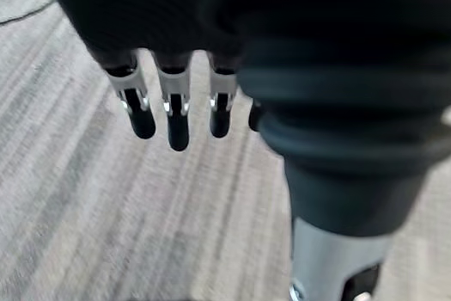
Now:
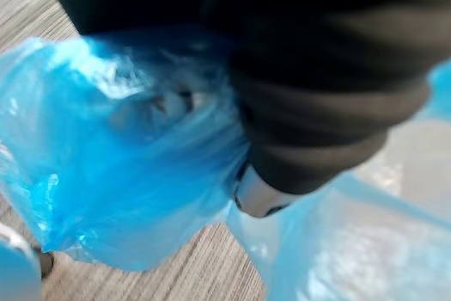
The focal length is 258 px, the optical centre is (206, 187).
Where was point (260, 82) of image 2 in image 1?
moved
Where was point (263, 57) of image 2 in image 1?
moved
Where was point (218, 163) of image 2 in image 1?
out of view
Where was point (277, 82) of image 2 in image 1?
moved
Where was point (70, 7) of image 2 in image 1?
on the gripper
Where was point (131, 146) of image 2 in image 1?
out of view
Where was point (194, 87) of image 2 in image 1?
out of view
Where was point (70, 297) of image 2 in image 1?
[125, 255]
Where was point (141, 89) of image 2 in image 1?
out of view
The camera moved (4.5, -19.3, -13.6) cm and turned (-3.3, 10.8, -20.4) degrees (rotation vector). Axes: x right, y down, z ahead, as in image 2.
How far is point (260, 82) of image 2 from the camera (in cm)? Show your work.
Same point in image 1: it moved, so can't triangulate
Depth ≈ 5.8 cm
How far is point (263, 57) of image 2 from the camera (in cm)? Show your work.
Same point in image 1: it moved, so can't triangulate
Depth ≈ 5.6 cm
